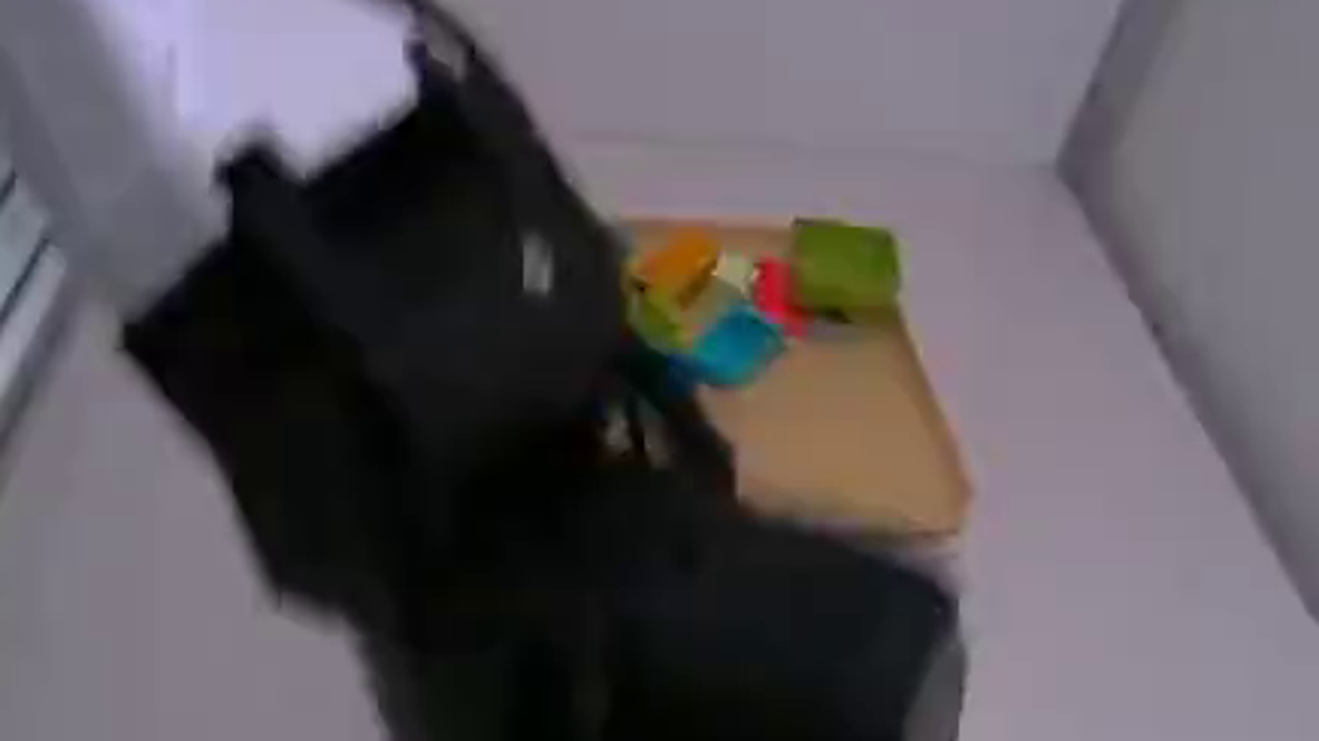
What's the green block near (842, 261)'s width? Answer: approx. 6.4 cm
